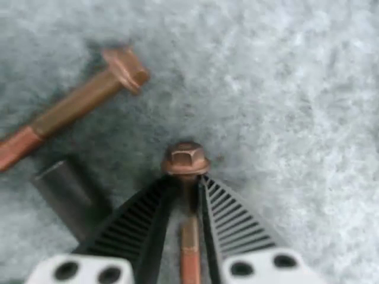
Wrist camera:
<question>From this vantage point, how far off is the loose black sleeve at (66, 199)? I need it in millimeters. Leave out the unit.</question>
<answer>114</answer>
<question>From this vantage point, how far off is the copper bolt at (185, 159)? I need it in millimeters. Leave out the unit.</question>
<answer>112</answer>
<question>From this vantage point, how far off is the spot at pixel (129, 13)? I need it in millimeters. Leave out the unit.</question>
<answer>113</answer>
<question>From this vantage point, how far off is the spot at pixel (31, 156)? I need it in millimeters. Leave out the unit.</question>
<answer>119</answer>
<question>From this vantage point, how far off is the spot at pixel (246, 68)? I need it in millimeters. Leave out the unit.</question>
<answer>122</answer>
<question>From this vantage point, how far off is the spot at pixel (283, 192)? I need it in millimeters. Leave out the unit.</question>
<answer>136</answer>
